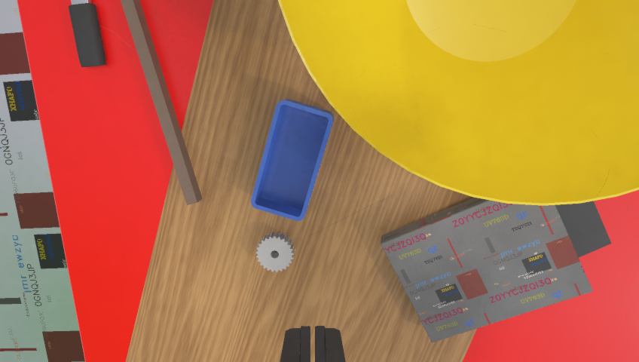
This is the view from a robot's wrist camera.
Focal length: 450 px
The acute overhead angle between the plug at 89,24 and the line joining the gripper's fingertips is 84 deg.
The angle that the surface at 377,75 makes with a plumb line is 36 deg.
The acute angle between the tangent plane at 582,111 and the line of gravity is 36 deg.
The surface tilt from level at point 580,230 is 0 deg.
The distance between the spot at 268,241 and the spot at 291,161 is 61 mm.
